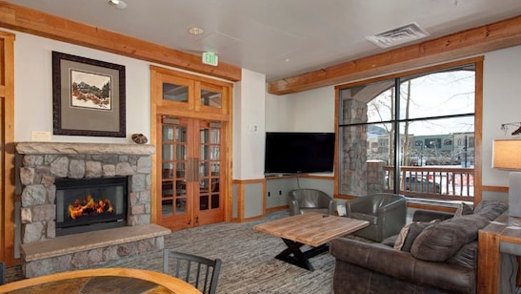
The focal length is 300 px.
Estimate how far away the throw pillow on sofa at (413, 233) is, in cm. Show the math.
Opposite edges: (434, 219), (403, 251)
Physical span ~ 34.1 cm
Span in the image = sqrt((434 - 403)**2 + (251 - 219)**2) = 45 px
Depth = focal length * physical span / span in the image = 300 * 34.1 / 45 = 227.3 cm
